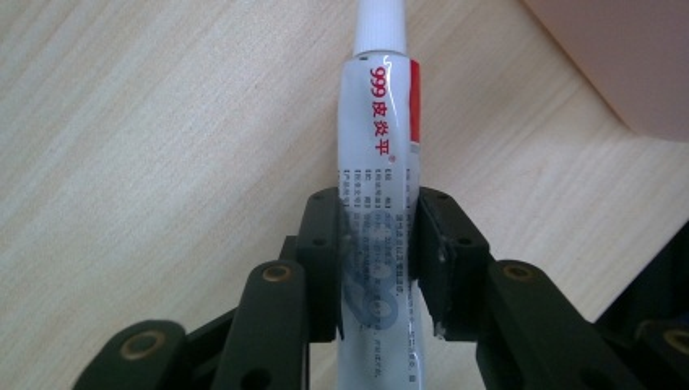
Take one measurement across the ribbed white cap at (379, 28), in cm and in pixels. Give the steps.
Physical size ≈ 1.2 cm
Edge pixels: (356, 28), (403, 28)
Size in pixels = 403 - 356 = 47 px
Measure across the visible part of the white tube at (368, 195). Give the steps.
Physical size ≈ 2.0 cm
Edge pixels: (340, 195), (416, 195)
Size in pixels = 416 - 340 = 76 px
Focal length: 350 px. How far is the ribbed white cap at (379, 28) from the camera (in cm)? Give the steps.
Distance from the camera = focal length × physical size / size in pixels = 350 × 1.2 / 47 = 8.9 cm
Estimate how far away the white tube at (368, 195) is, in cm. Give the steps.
Distance from the camera = focal length × physical size / size in pixels = 350 × 2.0 / 76 = 9.2 cm
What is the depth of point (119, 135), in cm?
11.3
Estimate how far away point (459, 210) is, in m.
0.09
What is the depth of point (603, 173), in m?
0.14
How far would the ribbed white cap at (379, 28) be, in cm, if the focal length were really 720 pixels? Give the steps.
Distance from the camera = focal length × physical size / size in pixels = 720 × 1.2 / 47 = 18.4 cm
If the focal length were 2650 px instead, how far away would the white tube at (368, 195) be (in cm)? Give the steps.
Distance from the camera = focal length × physical size / size in pixels = 2650 × 2.0 / 76 = 69.7 cm
